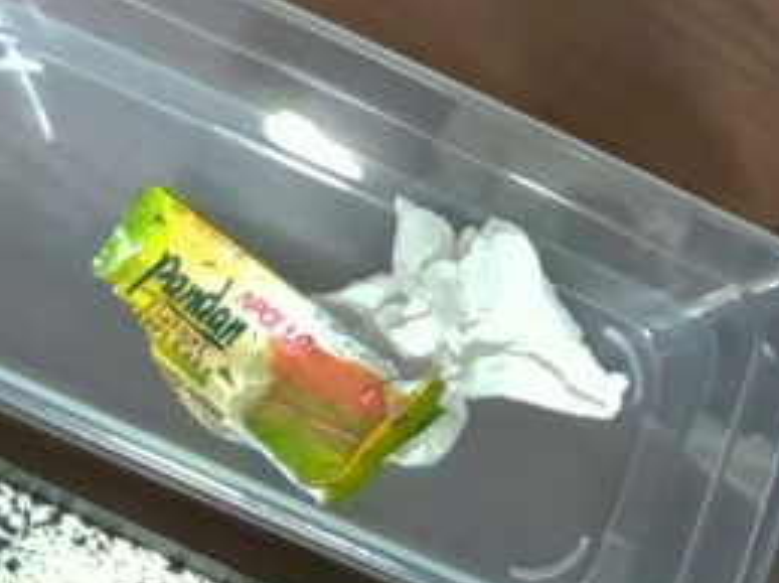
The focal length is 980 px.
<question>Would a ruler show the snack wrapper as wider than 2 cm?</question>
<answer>yes</answer>
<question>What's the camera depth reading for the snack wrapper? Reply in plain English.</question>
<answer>33.5 cm, roughly.</answer>
